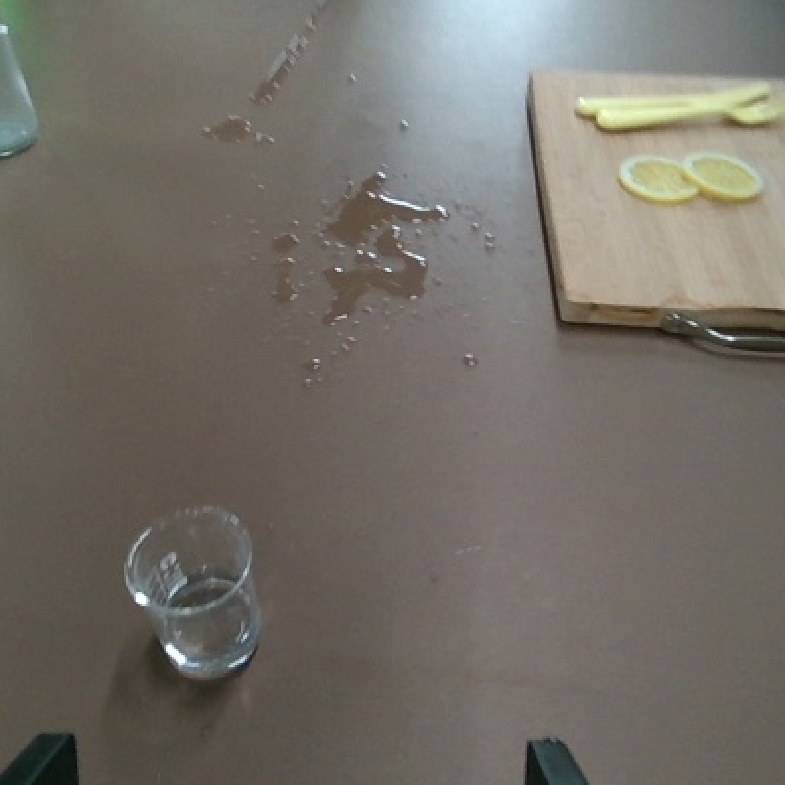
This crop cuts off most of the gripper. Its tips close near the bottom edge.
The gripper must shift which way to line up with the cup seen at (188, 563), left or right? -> Left, as far as I can tell.
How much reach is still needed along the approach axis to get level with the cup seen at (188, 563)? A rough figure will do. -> 8 inches ahead.
